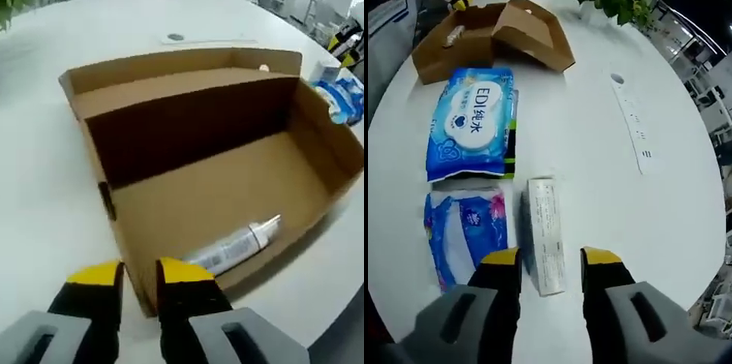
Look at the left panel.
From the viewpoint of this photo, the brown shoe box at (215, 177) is 25 cm away.
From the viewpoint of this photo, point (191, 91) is 19 cm away.
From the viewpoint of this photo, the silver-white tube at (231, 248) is 19 cm away.
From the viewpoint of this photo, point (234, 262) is 18 cm away.
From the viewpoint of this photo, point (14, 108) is 26 cm away.
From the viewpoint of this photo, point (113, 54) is 36 cm away.
